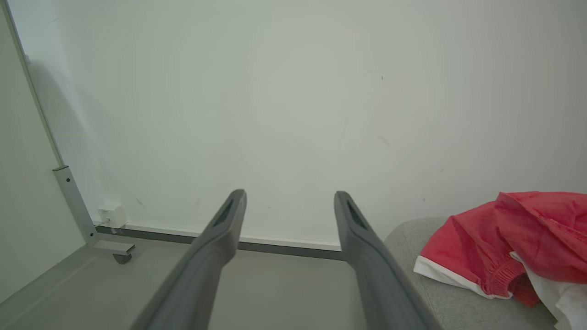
Q1. Along the viewing direction, how far away is the light grey seat?
A1. 252mm

Q2. Before I do anything, I need to know how wide the small white box is.
A2. 96mm

Q3. Depth reading at the small white box?
A3. 898mm

